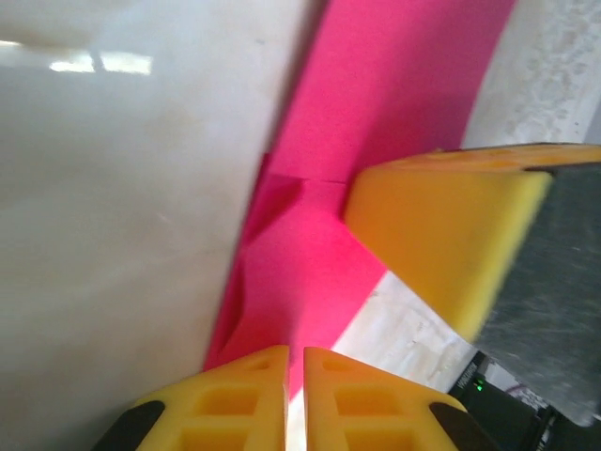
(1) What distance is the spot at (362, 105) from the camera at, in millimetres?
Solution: I'd say 82mm.
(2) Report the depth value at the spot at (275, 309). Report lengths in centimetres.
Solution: It's about 8.6cm away.
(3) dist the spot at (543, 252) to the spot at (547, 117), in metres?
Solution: Roughly 0.231m.
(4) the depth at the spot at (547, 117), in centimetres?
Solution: Roughly 24.0cm.
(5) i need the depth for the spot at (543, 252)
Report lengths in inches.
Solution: Approximately 2.4in.
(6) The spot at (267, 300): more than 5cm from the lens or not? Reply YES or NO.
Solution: YES
